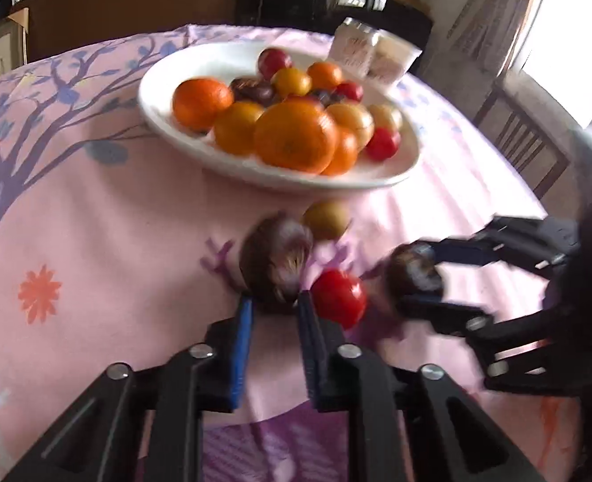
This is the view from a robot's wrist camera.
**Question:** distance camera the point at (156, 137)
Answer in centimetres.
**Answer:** ~17.6 cm

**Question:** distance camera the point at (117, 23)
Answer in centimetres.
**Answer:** ~53.8 cm

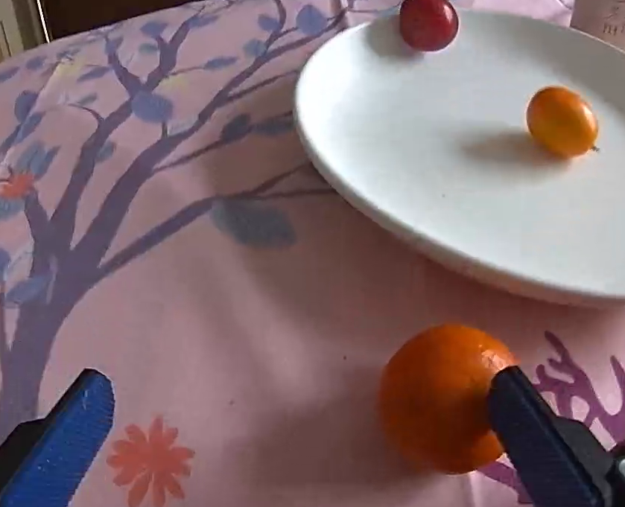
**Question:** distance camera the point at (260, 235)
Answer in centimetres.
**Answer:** ~20.0 cm

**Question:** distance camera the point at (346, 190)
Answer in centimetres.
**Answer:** ~16.9 cm

